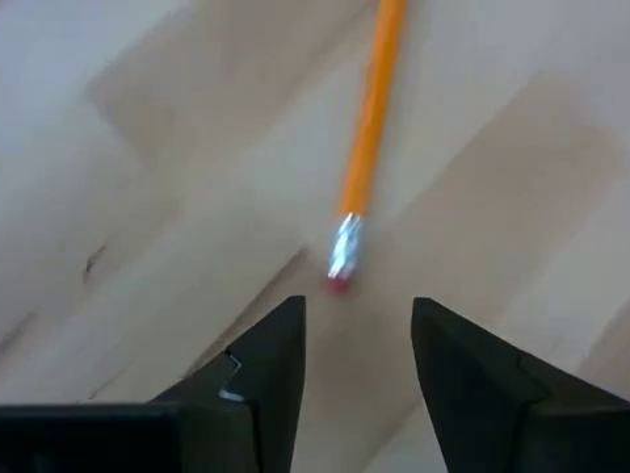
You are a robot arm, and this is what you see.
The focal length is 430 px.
Quick one: depth of point (306, 406)? Use cm. Tell me briefly. About 11.8 cm from the camera.
Which lies at the greater depth: point (629, 305) or point (234, 360)? Tell me briefly. Looks like point (629, 305).
Length of the straight line joining point (596, 312) and point (306, 406)? Use cm. Answer in a sentence. It's about 9.4 cm.
depth of point (596, 312)
Use cm. Answer in a sentence. It's roughly 13.0 cm from the lens.
How far is point (205, 139) from me, looking through this camera? Use cm. Answer in a sentence. The camera is 12.1 cm from point (205, 139).
Point (482, 66) is how far from the camera? Use cm. Answer in a sentence. It's roughly 13.2 cm from the lens.
